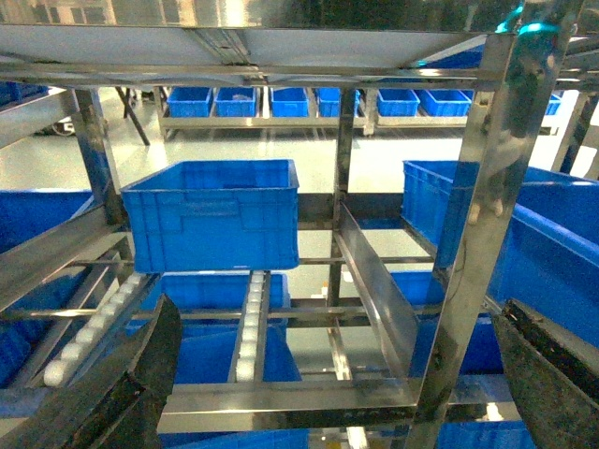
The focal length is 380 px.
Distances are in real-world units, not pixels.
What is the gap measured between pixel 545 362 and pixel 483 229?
25.3cm

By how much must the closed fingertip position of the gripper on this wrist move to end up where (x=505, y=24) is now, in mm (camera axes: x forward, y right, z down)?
(134, 115, -153)

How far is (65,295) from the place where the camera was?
0.878 meters

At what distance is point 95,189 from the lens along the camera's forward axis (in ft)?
3.358

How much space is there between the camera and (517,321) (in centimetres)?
9.1

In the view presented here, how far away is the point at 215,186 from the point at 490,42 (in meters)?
0.895

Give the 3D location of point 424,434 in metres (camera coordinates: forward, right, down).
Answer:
(0.459, 0.144, 0.245)

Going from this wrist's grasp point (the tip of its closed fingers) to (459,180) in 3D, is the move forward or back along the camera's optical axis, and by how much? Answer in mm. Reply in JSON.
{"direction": "forward", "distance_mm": 211}

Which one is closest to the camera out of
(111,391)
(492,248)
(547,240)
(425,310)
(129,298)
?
(111,391)

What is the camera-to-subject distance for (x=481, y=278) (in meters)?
0.335

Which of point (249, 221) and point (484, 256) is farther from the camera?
point (249, 221)

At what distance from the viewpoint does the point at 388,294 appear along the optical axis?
581 millimetres

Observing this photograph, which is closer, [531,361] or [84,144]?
[531,361]

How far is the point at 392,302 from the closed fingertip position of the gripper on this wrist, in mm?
486

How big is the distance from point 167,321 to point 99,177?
1.051 meters

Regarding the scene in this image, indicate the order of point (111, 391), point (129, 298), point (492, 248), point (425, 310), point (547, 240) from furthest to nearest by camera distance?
point (129, 298) > point (547, 240) > point (425, 310) > point (492, 248) > point (111, 391)

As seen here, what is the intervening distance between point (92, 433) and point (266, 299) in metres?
0.598

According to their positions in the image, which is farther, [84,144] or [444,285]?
[84,144]

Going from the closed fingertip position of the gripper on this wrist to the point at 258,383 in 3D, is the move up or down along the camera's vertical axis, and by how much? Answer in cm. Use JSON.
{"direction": "down", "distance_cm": 15.7}

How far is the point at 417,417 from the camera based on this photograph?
0.439 meters

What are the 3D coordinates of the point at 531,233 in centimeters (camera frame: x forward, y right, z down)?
(50.8, 30.3, -0.1)

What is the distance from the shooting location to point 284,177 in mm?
1083

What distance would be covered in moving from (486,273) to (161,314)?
1.016 feet

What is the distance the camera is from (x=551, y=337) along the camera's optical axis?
3.17 inches

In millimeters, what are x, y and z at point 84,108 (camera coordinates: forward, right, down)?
(913, -535, -303)

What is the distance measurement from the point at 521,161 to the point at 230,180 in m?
0.877

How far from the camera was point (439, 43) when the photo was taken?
315 millimetres
